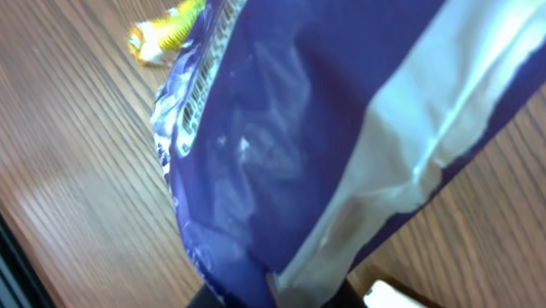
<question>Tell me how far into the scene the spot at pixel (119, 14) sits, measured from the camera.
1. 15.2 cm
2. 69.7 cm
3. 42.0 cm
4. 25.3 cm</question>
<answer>4</answer>
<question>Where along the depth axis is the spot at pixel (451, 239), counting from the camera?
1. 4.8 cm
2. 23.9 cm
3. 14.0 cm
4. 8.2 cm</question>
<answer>2</answer>
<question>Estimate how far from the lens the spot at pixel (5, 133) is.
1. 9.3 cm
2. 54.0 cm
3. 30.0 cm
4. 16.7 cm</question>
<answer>3</answer>
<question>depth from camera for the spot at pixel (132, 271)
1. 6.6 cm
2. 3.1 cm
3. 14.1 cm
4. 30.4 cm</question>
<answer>4</answer>
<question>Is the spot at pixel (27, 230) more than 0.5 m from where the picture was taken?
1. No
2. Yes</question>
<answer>1</answer>
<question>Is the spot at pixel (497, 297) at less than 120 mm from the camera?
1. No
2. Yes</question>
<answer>1</answer>
